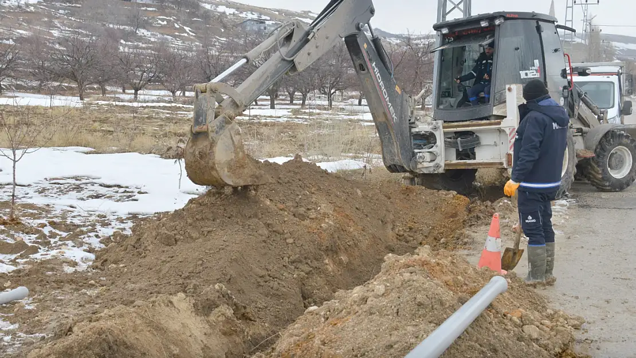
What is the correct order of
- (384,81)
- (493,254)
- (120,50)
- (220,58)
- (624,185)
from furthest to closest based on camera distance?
1. (120,50)
2. (220,58)
3. (624,185)
4. (384,81)
5. (493,254)

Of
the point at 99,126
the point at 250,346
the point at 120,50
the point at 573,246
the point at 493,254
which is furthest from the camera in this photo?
the point at 120,50

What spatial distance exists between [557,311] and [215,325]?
2.70 meters

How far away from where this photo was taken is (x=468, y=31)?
9.24 m

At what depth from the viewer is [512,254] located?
579 centimetres

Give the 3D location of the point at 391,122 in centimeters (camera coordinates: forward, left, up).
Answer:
(865, -111, 86)

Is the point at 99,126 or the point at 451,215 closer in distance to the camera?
the point at 451,215

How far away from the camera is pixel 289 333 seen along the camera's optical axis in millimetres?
4355

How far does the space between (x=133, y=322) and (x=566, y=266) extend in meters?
4.46

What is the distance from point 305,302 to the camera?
17.7 feet

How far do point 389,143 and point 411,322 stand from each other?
537cm

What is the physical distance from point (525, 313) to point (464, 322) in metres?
1.06

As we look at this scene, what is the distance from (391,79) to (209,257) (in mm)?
4531

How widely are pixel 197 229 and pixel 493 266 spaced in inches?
119

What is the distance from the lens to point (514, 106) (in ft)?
27.1

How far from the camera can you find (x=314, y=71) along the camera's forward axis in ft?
112

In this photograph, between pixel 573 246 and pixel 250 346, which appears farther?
pixel 573 246

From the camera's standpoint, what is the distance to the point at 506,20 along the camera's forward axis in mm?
8773

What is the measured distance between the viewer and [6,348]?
3830 mm

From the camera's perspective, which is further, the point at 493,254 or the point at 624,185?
the point at 624,185

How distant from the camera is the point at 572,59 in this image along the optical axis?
2575 centimetres

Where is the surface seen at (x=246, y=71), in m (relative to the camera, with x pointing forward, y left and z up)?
(31.11, 3.94, 5.87)

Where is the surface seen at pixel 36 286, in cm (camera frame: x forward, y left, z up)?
(494, 244, -94)
